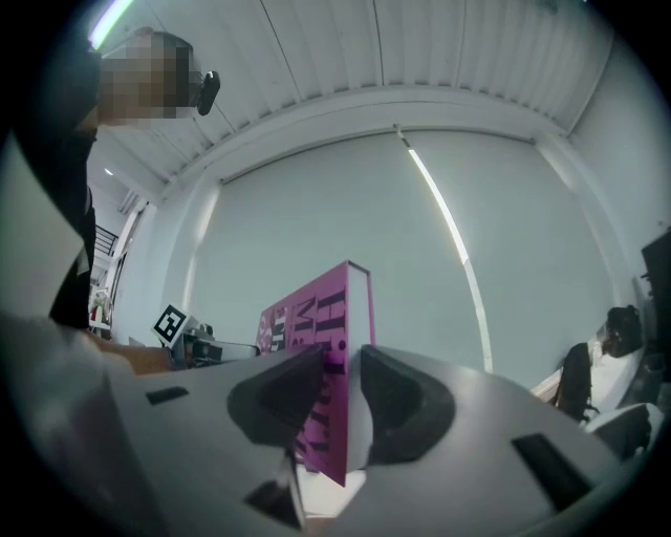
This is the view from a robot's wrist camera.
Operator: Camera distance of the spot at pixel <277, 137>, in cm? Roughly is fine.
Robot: 106 centimetres
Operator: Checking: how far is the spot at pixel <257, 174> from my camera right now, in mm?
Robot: 1173 millimetres
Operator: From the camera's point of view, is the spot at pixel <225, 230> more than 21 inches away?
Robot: yes
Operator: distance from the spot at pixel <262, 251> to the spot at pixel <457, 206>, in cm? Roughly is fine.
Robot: 112 centimetres
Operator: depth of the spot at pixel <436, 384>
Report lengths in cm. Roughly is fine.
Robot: 5 centimetres
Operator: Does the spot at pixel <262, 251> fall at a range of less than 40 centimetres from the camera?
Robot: no
